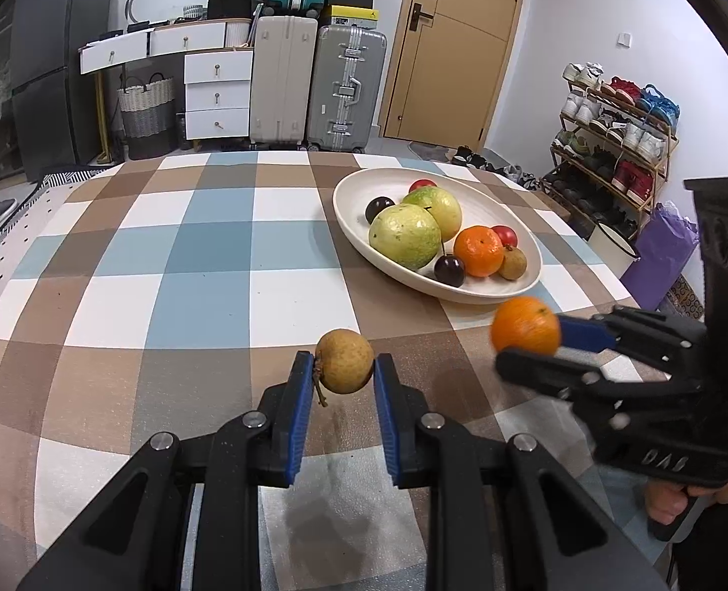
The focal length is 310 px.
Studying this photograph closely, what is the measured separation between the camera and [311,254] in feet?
0.745

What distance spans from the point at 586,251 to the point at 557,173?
1509mm

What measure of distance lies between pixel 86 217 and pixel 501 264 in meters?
0.395

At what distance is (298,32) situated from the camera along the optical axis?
3.316ft

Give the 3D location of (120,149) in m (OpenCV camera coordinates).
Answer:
(-1.431, -0.851, 1.225)

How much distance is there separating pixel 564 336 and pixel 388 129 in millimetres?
2212

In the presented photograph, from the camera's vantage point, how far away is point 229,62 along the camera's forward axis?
102.5 centimetres

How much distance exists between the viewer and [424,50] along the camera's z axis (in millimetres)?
1566

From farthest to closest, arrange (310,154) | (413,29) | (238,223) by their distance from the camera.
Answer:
(413,29)
(310,154)
(238,223)

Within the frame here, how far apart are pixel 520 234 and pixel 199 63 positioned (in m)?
1.546

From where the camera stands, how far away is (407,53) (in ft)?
5.138

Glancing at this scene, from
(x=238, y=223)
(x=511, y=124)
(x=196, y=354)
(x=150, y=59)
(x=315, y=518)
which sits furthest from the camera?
(x=511, y=124)

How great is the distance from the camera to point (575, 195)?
127.2 centimetres

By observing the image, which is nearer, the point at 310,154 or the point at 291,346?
the point at 291,346

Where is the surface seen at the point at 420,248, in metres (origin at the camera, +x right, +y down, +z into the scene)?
(0.037, -0.031, 0.197)

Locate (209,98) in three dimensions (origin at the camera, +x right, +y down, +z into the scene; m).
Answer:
(-0.750, -0.969, 1.138)

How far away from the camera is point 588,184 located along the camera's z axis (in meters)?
1.296

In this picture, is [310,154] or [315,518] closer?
[315,518]

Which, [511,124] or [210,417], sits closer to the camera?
[210,417]

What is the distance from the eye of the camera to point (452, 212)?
9.11 inches

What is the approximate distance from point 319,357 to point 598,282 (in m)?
0.361

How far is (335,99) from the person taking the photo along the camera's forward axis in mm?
1305

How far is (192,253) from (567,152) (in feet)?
5.749
